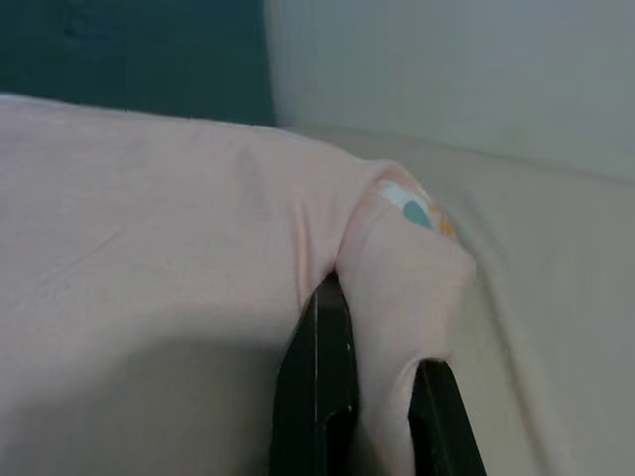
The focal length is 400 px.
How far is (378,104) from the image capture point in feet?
2.840

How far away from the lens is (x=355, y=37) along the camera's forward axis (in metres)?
0.813

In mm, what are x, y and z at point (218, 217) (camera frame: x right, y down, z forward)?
(-26, -5, 111)

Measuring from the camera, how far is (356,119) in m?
0.905

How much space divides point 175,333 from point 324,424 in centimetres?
4.0

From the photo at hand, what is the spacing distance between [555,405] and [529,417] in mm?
34

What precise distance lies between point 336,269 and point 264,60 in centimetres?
90.0

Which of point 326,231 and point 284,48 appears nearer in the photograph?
point 326,231

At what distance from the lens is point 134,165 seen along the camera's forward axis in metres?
0.121

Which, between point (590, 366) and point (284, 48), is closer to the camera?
point (590, 366)

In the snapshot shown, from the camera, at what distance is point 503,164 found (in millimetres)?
817

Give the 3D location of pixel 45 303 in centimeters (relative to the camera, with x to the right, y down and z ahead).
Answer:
(-5.5, 1.4, 8.3)

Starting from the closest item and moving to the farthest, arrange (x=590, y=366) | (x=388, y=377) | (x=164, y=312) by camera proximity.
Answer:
(x=388, y=377) → (x=164, y=312) → (x=590, y=366)

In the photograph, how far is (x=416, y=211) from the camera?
116mm

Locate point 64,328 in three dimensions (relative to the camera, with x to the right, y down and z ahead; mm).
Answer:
(-49, 19, 80)

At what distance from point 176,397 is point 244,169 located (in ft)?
0.231

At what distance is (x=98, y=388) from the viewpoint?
7.6 cm

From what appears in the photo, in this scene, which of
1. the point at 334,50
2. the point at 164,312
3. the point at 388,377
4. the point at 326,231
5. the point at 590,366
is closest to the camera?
the point at 388,377

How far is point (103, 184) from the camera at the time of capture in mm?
113

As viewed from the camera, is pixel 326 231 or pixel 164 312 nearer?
pixel 164 312

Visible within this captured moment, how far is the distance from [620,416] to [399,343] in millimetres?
468

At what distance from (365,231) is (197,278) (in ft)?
0.140

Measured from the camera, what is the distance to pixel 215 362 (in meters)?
0.082
